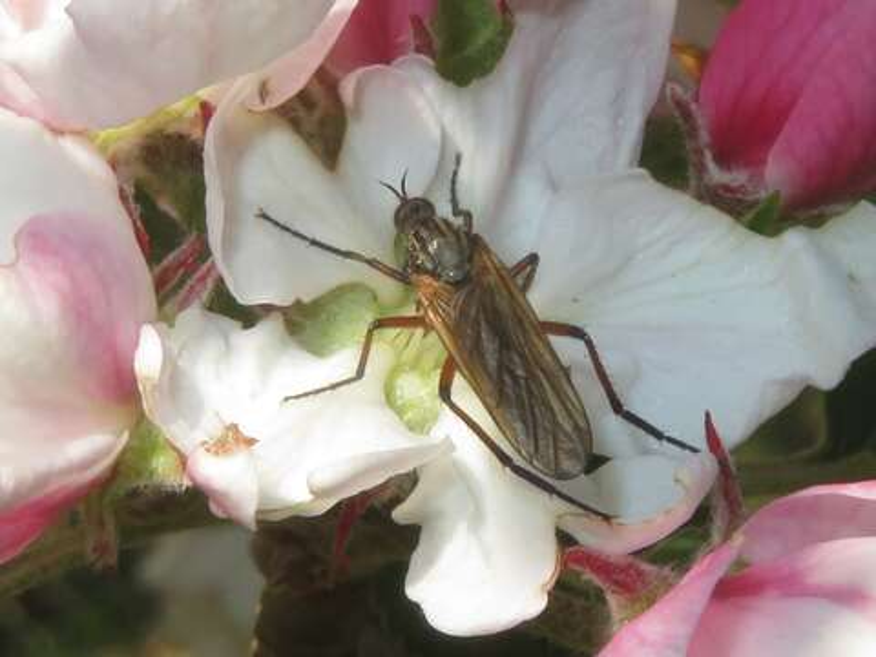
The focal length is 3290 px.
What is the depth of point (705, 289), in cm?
13.0
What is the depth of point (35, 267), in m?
0.118
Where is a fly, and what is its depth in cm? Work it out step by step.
Pixel: (491, 342)
Edge pixels: (385, 185), (604, 517)
Apparent size = sqrt((604 - 385)^2 + (517 - 185)^2) = 398 px
Physical size ≈ 1.6 cm
Distance = focal length * physical size / apparent size = 3290 * 1.6 / 398 = 13.2 cm
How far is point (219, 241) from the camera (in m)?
0.123
